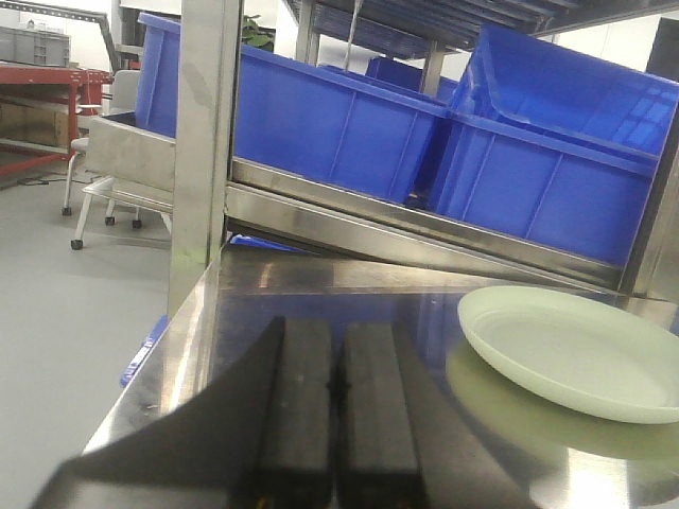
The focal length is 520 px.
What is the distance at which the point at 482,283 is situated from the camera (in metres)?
0.658

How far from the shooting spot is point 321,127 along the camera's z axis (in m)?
0.806

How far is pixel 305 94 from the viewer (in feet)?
2.600

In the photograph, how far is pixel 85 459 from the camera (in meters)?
0.063

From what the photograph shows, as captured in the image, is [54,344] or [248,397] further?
[54,344]

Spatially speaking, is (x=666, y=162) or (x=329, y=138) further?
(x=329, y=138)

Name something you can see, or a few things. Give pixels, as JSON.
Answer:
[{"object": "red-framed bench", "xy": [42, 79]}]

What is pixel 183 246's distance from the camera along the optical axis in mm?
640

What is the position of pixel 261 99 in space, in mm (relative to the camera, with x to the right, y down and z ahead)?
(-100, -201, 796)

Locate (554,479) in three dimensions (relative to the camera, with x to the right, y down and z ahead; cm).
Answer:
(13.4, 14.6, 31.0)

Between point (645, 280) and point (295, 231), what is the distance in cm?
47.5

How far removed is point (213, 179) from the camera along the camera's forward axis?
626 mm

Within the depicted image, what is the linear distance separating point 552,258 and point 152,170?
0.563 metres

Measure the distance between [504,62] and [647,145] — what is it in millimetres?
339

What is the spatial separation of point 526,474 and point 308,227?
1.379ft

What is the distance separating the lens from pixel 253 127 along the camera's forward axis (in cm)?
81.2

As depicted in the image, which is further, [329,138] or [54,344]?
[54,344]

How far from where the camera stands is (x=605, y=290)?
73.1 cm
